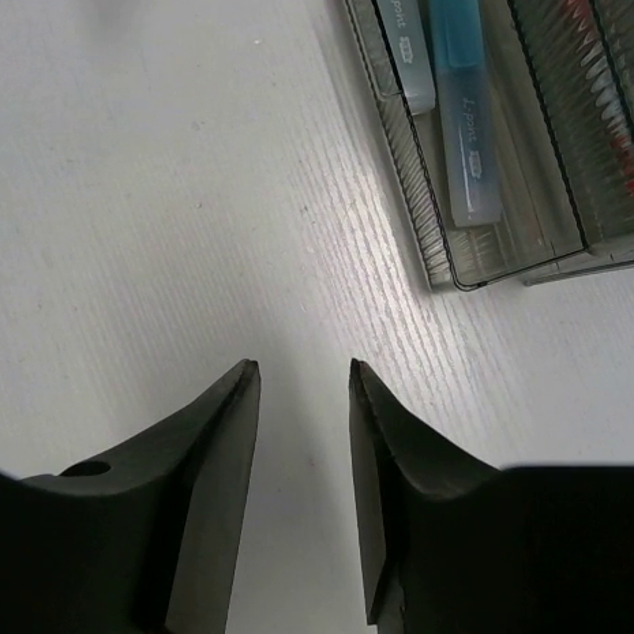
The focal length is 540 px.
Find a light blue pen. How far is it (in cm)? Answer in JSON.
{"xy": [454, 12], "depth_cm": 25.1}
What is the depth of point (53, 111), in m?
0.273
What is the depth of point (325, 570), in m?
0.268
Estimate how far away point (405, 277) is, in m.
0.271
